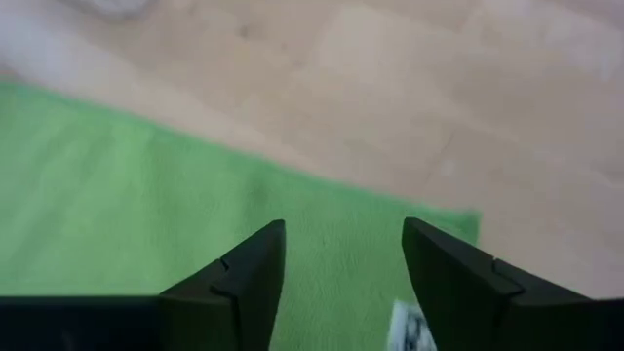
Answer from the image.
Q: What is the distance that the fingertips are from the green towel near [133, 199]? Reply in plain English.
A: The gap from the gripper tips to the green towel near [133, 199] is around 12.1 centimeters.
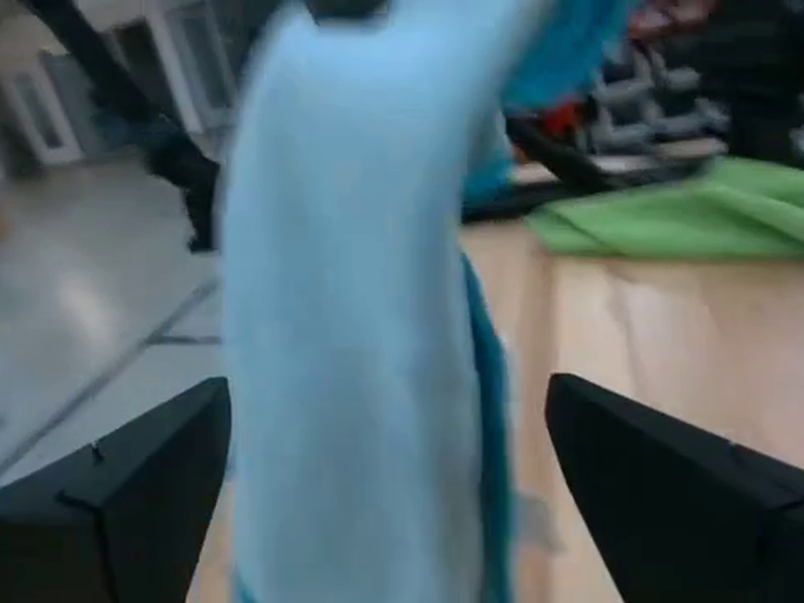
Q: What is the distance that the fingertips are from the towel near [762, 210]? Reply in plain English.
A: The gap from the gripper tips to the towel near [762, 210] is around 40.3 centimeters.
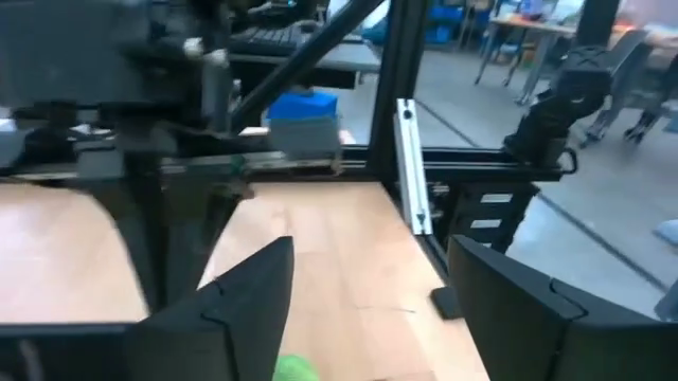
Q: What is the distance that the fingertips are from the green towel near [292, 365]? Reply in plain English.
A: The gap from the gripper tips to the green towel near [292, 365] is around 13.0 centimeters.
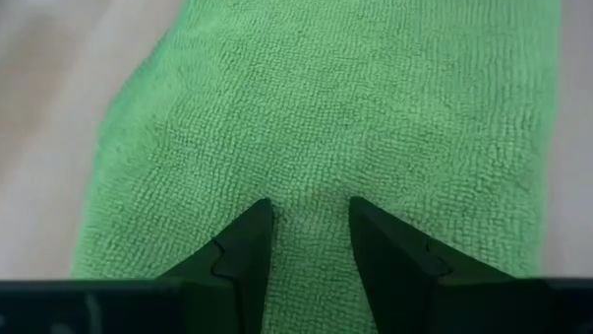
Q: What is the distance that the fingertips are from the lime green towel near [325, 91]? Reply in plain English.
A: The gap from the gripper tips to the lime green towel near [325, 91] is around 4.3 centimeters.
